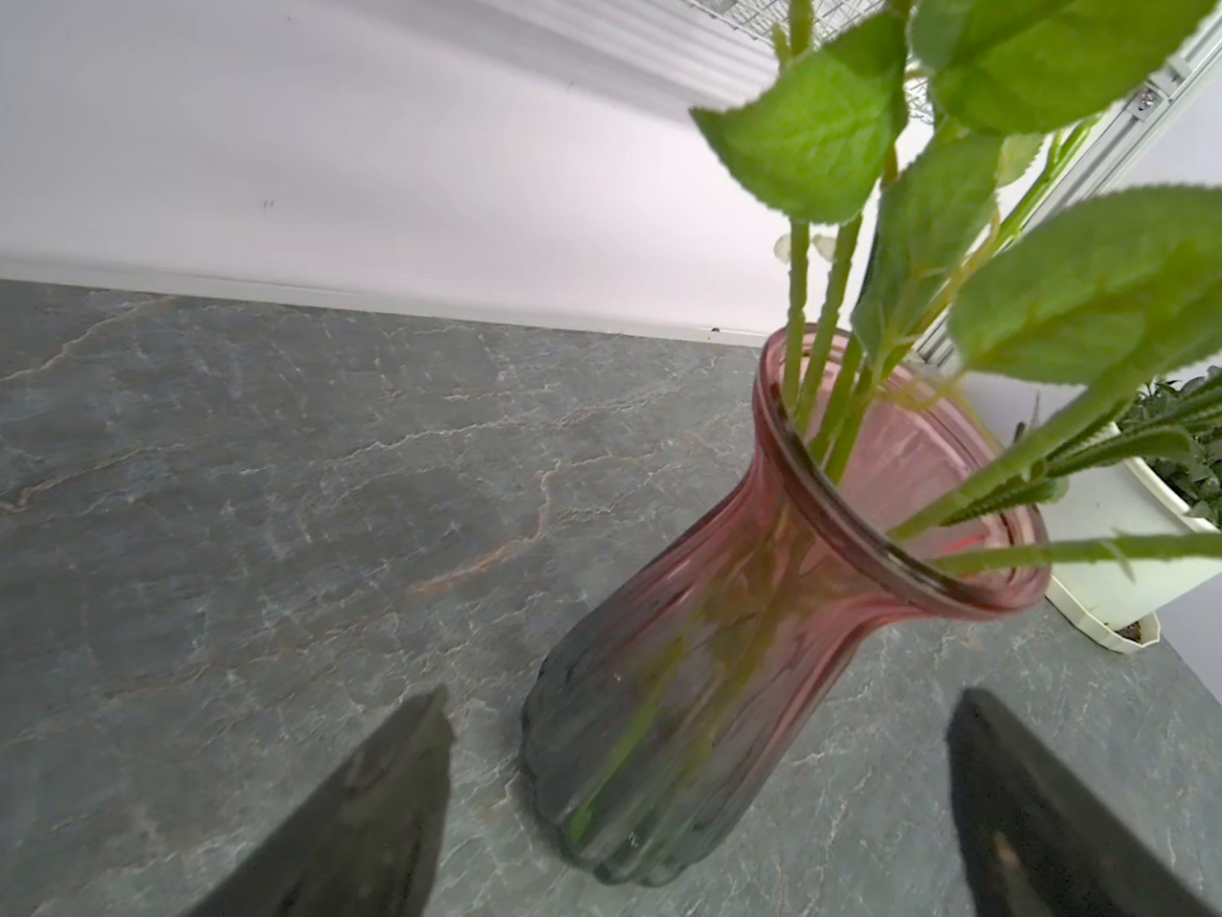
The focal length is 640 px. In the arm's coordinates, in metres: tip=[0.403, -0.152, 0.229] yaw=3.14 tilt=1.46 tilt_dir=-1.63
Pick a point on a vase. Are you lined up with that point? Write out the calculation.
Vase: at (682, 694)
Going straight down, the gripper lands: below the picture
Offset right in the picture ≈ 0.049 m
Offset up in the picture ≈ 0.068 m
Picture right, in the arm's axes = (cos(yaw), sin(yaw)) = (cos(3.14), sin(3.14)) = (-1.000, 0.002)
Picture up, in the arm's axes = (-sin(yaw), cos(yaw)) = (-0.002, -1.000)
Move = offset right × picture right + offset up × picture up = 0.049 × (-1.000, 0.002) + 0.068 × (-0.002, -1.000) = (-0.049, -0.068) m
Goal = tip + move = (0.403, -0.152) + (-0.049, -0.068) = (0.354, -0.220) m
Distance to move = √((-0.049)² + (-0.068)²) = 0.084 m
Lined up (within 0.02 m)? 0.084 ≥ 0.02, so no
